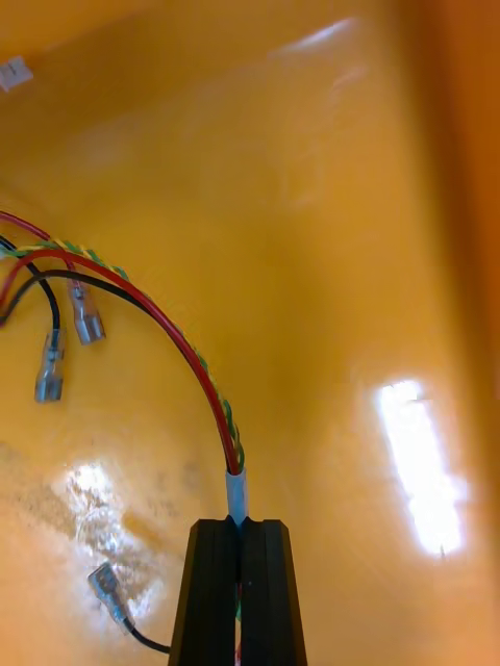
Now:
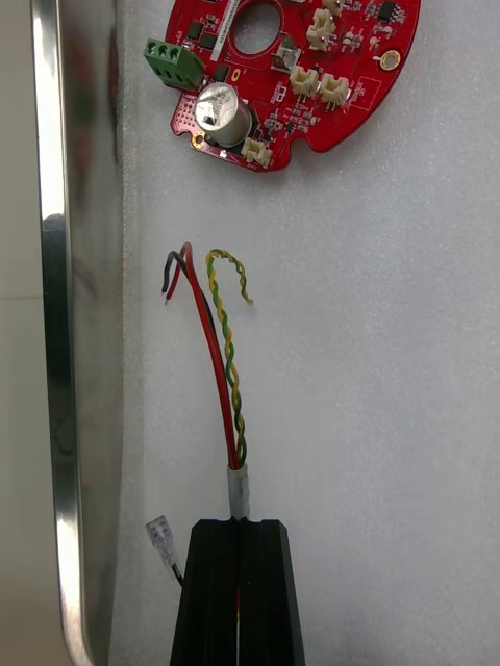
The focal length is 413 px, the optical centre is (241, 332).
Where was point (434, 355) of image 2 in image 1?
out of view
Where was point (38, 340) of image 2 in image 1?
out of view
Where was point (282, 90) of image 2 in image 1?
out of view
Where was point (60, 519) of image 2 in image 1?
out of view
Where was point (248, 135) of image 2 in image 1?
out of view
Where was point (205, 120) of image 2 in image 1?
out of view
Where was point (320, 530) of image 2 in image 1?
out of view
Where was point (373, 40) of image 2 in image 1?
out of view
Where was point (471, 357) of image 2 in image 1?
out of view
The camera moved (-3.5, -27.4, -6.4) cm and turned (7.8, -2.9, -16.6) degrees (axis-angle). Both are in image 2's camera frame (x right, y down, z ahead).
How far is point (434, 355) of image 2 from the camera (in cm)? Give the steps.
Same point in image 1: out of view, so can't triangulate
Depth by eye ≈ 14.7 cm
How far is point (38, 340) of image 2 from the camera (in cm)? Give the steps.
Same point in image 1: out of view, so can't triangulate
Depth by eye ≈ 18.6 cm
